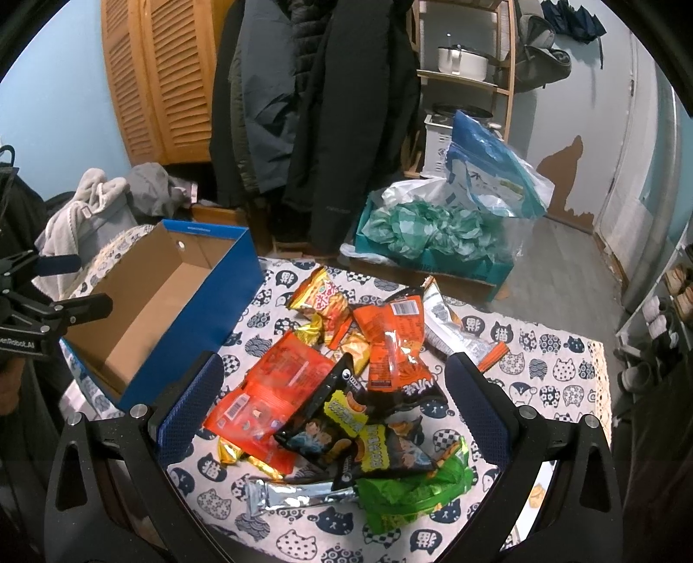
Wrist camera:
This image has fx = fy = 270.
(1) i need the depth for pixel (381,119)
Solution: In camera coordinates, pixel (381,119) has a depth of 17.3 inches.
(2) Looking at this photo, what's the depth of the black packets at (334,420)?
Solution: As far as I can tell, the black packets at (334,420) are 9.4 inches from the camera.
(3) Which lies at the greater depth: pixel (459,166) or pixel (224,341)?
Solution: Comparing how far pixel (459,166) and pixel (224,341) are from the camera, the farther is pixel (459,166).
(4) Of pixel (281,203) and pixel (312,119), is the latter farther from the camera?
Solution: No
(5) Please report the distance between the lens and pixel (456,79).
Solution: The photo places pixel (456,79) at a depth of 20.1 inches.
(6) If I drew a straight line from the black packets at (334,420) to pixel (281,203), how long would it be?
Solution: The real-world distance between the black packets at (334,420) and pixel (281,203) is approximately 25.5 inches.
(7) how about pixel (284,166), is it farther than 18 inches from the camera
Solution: Yes
